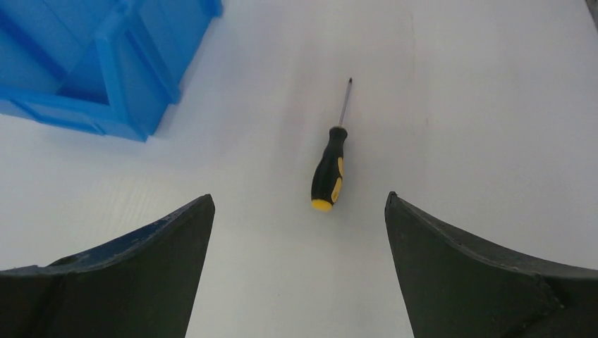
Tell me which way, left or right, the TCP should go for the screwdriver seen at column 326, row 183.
Right.
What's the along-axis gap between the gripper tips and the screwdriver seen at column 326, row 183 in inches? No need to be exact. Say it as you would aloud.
Three inches.
